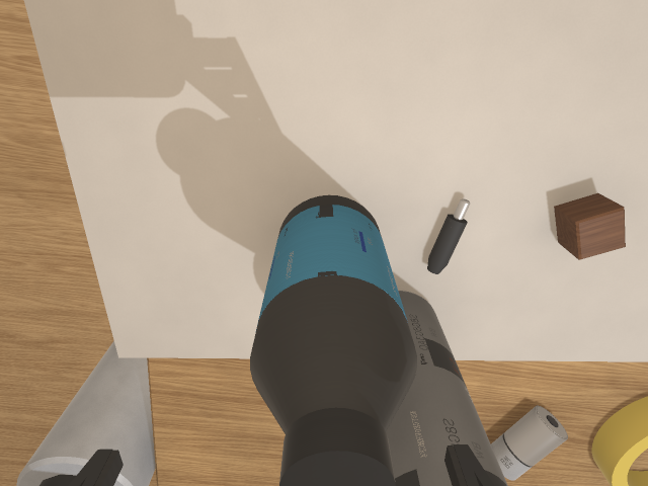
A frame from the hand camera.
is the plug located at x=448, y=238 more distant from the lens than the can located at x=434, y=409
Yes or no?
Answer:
yes
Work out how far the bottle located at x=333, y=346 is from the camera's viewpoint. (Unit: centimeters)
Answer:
12.3 cm.
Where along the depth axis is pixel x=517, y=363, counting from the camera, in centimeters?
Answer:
It's roughly 27.5 cm from the lens.
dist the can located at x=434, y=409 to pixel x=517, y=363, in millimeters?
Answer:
It's about 141 mm.
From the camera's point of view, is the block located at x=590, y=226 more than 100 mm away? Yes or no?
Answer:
yes
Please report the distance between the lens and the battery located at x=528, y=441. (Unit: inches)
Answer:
Looks like 10.9 in.
